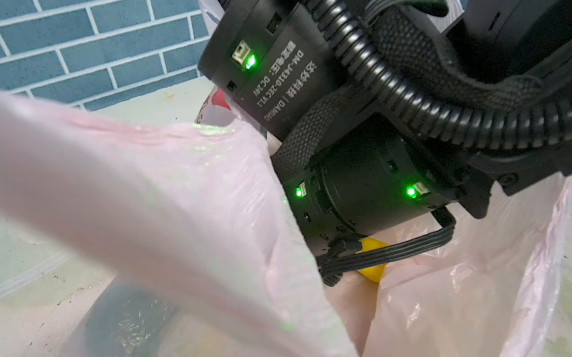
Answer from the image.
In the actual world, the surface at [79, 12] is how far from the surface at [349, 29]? 58.5 centimeters
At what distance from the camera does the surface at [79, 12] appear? 54.3 centimeters
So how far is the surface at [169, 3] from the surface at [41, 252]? 43.7 centimeters
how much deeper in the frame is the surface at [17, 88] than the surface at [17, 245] 17.3 centimeters
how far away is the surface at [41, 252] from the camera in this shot 35.4 centimeters
